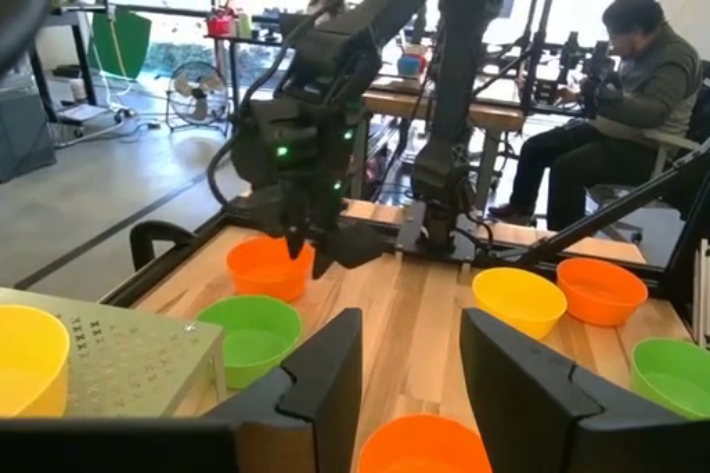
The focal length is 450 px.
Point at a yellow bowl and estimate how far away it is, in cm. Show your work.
Pixel: (516, 295)
Opposite edges: (480, 275), (556, 319)
Apparent size = √((556 − 480)² + (319 − 275)²) = 88 px
Physical size ≈ 11.6 cm
Distance = focal length × physical size / apparent size = 450 × 11.6 / 88 = 59.3 cm
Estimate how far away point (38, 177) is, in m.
3.205
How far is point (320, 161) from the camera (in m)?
0.468
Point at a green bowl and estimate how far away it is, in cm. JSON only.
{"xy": [685, 378], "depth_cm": 52.1}
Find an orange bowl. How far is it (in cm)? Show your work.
Pixel: (609, 289)
Opposite edges: (563, 292), (647, 292)
Apparent size = 647 − 563 = 84 px
Physical size ≈ 11.6 cm
Distance = focal length × physical size / apparent size = 450 × 11.6 / 84 = 62.1 cm
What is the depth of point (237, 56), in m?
4.298
